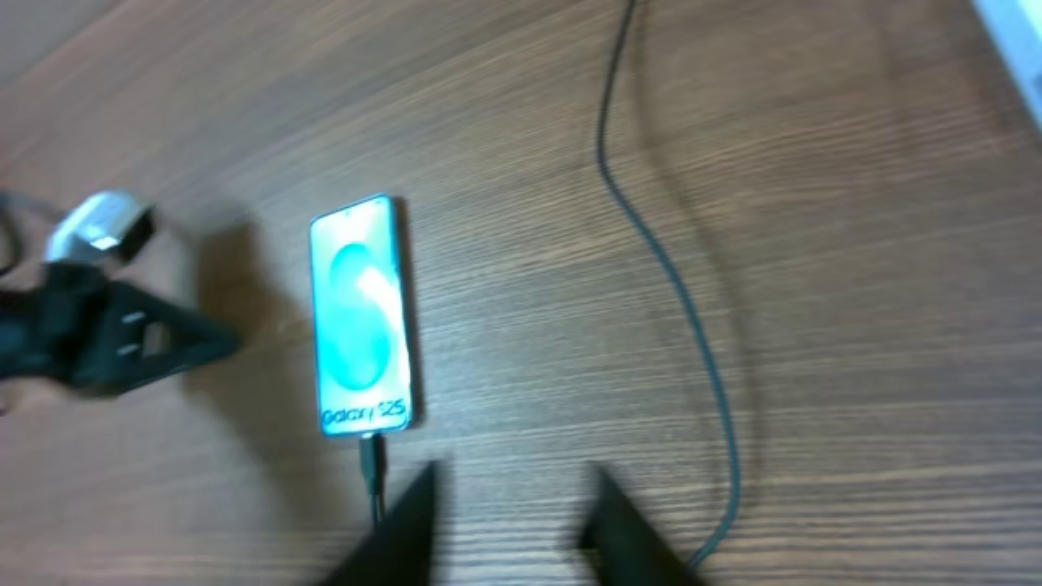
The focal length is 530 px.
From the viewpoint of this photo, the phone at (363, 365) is 32.1cm away.
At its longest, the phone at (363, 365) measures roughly 14.3cm.
